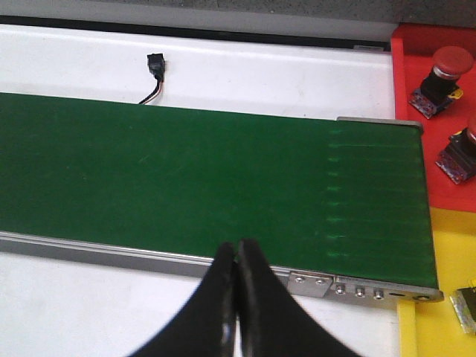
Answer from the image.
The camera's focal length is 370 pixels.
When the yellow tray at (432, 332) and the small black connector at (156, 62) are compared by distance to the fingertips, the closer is the yellow tray.
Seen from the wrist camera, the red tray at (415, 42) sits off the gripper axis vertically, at 5.8 centimeters up.
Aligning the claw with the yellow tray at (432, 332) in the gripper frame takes 16.5 centimeters to the right and 17.1 centimeters down.
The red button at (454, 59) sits 35.8 centimeters from the gripper's fingertips.
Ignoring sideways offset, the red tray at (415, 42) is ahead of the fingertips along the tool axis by 38.6 centimeters.
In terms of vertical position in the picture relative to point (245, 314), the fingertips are further up.
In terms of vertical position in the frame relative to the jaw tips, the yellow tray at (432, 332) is further down.
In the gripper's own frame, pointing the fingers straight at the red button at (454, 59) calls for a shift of 21.1 centimeters to the right and 4.5 centimeters up.
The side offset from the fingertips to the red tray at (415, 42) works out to 21.6 centimeters to the right.
